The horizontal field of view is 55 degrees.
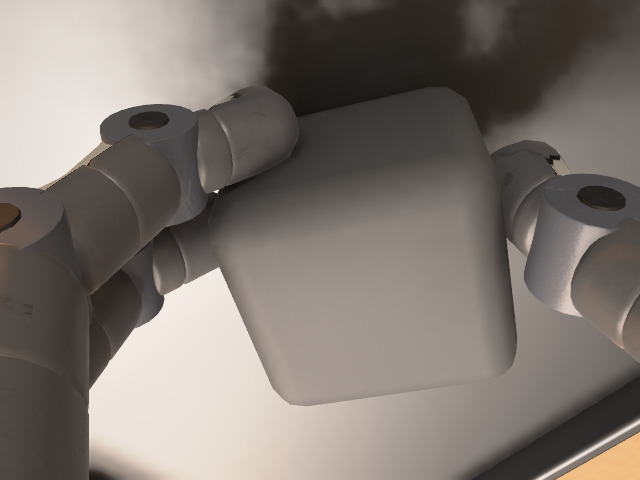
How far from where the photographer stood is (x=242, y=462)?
0.219 metres

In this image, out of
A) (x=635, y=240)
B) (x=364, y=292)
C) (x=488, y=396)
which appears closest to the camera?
(x=635, y=240)

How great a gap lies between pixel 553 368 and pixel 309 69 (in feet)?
0.385

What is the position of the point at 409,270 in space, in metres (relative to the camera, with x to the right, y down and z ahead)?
(0.016, 0.006, 0.111)

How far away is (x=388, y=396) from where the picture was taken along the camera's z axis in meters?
0.196

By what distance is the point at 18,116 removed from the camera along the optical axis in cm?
14.6

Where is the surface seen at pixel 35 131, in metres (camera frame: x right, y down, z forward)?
(-0.069, -0.026, 0.148)

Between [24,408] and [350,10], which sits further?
[350,10]

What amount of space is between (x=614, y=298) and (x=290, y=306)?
0.183 ft

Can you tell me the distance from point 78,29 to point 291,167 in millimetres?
60

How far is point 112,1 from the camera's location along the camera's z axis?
13.0 centimetres

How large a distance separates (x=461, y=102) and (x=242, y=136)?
4.7cm

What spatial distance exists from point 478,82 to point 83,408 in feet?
0.356

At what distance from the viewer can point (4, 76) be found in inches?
5.52

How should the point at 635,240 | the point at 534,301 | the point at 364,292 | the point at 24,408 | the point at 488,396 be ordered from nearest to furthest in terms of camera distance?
1. the point at 24,408
2. the point at 635,240
3. the point at 364,292
4. the point at 534,301
5. the point at 488,396

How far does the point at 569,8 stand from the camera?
0.127m

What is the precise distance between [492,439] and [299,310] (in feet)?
0.397

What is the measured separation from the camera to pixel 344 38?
132mm

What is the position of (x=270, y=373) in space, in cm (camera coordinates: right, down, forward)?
(-1.1, 2.9, 13.1)

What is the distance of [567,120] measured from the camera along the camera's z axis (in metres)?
0.140

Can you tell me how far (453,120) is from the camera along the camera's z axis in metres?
0.116

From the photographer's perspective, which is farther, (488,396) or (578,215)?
(488,396)
